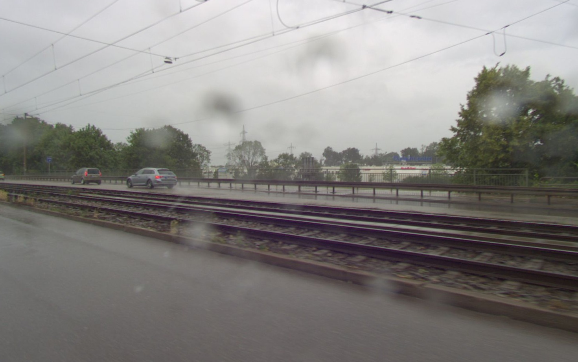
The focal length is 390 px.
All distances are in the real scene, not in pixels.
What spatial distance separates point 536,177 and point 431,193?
311 inches

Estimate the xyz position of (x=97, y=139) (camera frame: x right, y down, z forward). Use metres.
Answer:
(-36.53, -7.77, 74.89)

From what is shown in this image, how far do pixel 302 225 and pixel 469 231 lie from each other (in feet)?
12.7

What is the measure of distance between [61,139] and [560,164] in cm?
7614

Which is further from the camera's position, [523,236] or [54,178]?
[54,178]

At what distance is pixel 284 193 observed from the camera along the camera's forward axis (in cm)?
2075

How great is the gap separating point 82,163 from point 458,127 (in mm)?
61870

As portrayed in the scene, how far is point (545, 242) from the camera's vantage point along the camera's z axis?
698 centimetres

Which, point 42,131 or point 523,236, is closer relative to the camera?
point 523,236

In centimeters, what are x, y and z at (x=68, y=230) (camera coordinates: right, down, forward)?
(-579, 125, 1041)

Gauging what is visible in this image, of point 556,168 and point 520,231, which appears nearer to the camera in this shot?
point 520,231

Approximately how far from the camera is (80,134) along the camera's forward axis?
71.8 meters

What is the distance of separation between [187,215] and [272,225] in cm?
352

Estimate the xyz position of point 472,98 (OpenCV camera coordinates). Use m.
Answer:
(11.91, -5.19, 25.17)

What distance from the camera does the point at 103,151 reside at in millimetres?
73412

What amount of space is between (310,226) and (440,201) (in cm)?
1185

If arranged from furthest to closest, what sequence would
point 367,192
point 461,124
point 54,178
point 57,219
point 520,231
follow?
point 54,178 > point 461,124 > point 367,192 > point 57,219 > point 520,231

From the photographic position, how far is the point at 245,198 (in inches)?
875

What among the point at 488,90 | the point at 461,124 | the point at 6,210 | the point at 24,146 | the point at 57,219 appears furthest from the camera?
the point at 24,146

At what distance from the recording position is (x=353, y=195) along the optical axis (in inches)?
946

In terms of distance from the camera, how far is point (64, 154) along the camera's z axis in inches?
2623

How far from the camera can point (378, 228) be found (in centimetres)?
923

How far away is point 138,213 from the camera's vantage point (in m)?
13.3
